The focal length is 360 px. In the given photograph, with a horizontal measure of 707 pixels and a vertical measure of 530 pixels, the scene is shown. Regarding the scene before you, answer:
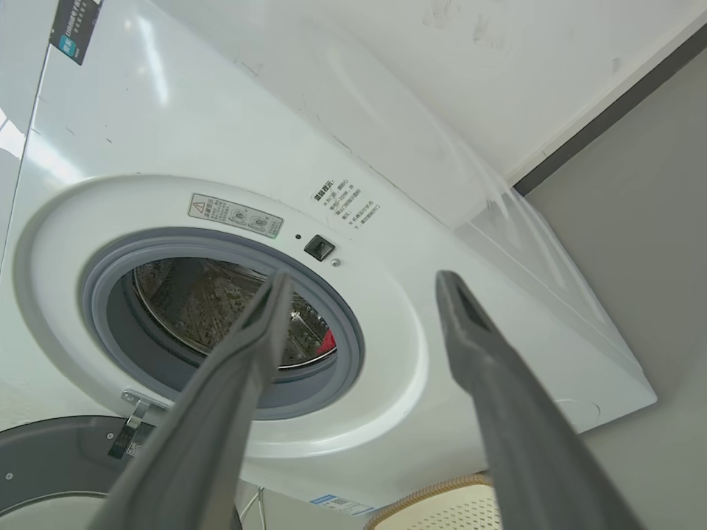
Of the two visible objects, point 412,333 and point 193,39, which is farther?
point 412,333

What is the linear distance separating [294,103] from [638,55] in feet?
2.754

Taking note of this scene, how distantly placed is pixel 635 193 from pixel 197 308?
2.987 ft

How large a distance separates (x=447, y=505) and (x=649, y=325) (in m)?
0.401

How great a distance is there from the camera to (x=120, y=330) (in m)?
0.474

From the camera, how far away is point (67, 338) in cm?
47.1

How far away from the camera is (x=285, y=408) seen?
54.0 cm

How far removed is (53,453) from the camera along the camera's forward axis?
0.463 m

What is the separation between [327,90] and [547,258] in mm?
408

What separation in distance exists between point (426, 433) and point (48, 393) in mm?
566

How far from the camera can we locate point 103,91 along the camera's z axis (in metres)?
0.255

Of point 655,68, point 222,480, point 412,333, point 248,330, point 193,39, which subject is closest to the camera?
point 222,480

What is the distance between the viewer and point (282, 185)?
11.36 inches

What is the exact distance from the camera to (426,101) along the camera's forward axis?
2.688ft

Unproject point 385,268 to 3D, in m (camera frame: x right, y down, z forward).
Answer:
(0.029, 0.003, 0.334)

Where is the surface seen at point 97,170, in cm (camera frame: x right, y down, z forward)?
(-20.9, -7.7, 29.3)

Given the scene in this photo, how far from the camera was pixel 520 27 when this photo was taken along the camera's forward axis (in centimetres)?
71.3

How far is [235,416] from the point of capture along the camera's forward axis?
0.229 feet

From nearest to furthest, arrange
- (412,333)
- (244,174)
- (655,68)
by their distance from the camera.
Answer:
1. (244,174)
2. (412,333)
3. (655,68)

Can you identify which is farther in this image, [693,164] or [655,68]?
[655,68]

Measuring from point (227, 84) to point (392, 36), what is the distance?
0.637 meters

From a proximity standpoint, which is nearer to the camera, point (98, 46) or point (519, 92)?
point (98, 46)

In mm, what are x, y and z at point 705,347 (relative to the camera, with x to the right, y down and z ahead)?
(465, 109, 455)
